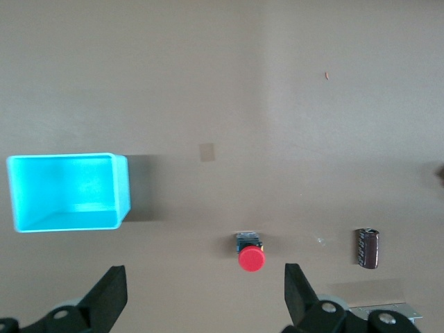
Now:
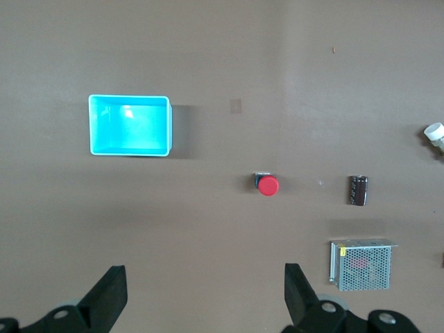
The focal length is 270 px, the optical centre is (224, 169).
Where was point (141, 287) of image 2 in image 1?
out of view
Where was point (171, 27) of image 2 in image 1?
[119, 58]
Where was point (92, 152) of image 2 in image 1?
[18, 229]
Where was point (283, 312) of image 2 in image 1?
out of view
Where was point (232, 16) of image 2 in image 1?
[196, 41]
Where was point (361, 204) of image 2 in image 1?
[373, 264]
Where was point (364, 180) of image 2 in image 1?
[374, 235]
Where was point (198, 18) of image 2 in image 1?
[152, 45]
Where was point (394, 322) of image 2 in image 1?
on the gripper
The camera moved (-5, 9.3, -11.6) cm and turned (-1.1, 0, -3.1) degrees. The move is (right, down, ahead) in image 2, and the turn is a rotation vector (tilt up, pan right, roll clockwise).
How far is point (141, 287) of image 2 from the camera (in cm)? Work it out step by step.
Match in image 1: out of view, so can't triangulate
Depth: about 60.0 cm
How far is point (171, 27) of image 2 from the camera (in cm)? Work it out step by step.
Match in image 1: (119, 58)
Lens distortion: small
Without the rotation = (119, 58) rotated by (1.1, 0, 3.1) degrees = (124, 46)
Parallax in x = 124 - 171 = -47 px
Pixels from centre = 124 - 224 = -100 px
Depth = (focal length * move right - pixels from centre * move ahead) / parallax = (270 * (-5) - (-100) * (-11.6)) / (-47) = (-1350 - 1160) / (-47) = -2510 / (-47) = 53.4 cm
